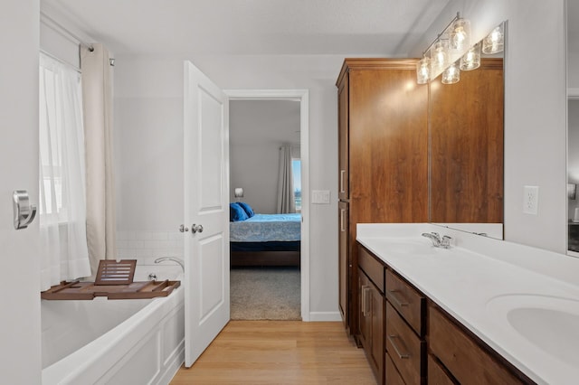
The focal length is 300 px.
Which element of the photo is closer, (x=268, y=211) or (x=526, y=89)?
(x=526, y=89)

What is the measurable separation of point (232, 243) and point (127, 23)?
2.76 meters

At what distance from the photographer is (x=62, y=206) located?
2.12 metres

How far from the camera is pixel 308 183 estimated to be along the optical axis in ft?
8.82

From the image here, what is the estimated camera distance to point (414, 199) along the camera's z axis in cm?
216

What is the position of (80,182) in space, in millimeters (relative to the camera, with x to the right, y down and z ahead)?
(-1577, -79, 2244)

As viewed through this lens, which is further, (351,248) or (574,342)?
(351,248)

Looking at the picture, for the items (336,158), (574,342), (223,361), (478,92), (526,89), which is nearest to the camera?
(574,342)

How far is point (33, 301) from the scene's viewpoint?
751 mm

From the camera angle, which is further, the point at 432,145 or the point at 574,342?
the point at 432,145

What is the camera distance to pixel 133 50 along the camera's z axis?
2611 millimetres

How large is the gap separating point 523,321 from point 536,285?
1.03ft

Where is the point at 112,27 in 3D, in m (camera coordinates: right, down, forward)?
(-1.35, -1.26, 2.27)

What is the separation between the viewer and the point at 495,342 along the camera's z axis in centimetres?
66

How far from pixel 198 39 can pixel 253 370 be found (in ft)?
8.32

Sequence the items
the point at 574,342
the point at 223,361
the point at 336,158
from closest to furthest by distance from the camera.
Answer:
1. the point at 574,342
2. the point at 223,361
3. the point at 336,158

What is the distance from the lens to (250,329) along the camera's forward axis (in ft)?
8.27

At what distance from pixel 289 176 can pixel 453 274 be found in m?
5.87

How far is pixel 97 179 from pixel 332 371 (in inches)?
87.7

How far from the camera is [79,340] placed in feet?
6.18

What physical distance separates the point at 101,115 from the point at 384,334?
2.52 metres

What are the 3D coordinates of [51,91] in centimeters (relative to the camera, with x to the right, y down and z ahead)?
(-163, -69, 203)

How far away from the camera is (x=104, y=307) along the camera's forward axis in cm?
194
